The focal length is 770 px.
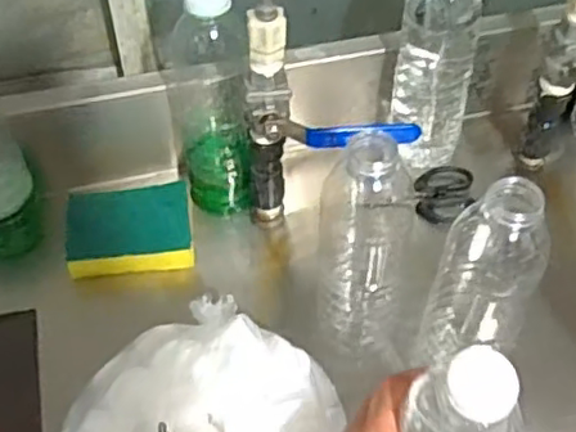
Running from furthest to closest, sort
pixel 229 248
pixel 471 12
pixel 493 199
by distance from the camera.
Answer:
1. pixel 229 248
2. pixel 471 12
3. pixel 493 199

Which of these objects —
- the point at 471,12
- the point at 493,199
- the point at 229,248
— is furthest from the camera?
the point at 229,248

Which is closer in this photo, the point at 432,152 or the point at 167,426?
the point at 167,426

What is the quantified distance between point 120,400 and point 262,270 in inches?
7.83

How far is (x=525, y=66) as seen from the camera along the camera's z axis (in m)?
0.69

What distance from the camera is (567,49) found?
595 mm

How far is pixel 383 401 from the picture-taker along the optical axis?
40.4cm

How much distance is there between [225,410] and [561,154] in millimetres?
441

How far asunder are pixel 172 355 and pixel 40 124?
0.33 metres

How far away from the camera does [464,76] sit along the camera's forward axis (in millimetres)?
633

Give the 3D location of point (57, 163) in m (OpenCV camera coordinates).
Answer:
(-0.218, -0.049, 0.720)

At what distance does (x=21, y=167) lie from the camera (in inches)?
23.50

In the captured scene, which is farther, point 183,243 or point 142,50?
point 142,50

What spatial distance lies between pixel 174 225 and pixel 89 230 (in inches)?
2.70

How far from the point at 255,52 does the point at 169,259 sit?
19.5 centimetres

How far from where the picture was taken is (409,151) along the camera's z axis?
0.68 metres

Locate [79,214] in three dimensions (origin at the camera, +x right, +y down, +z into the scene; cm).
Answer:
(-17.1, -0.2, 62.7)

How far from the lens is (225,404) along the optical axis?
0.47 meters

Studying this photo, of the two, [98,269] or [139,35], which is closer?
[98,269]

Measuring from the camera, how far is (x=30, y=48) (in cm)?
71.9

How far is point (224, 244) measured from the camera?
65.5cm

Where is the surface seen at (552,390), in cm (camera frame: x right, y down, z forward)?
(19.5, 12.8, 56.8)

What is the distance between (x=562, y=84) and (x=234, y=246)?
0.984 feet
